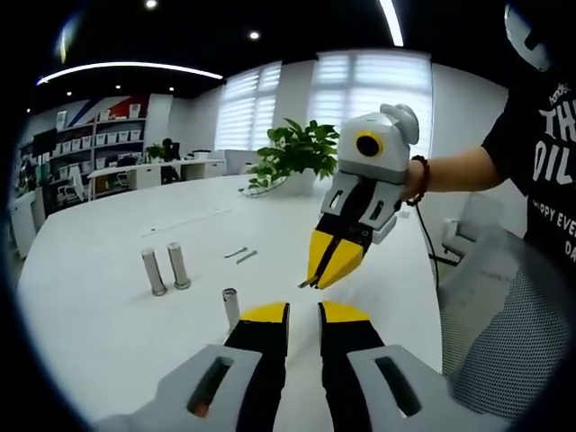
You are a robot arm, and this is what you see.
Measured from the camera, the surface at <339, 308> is 9 centimetres away.
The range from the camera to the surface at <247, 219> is 51 centimetres.
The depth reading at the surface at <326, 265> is 16 centimetres.
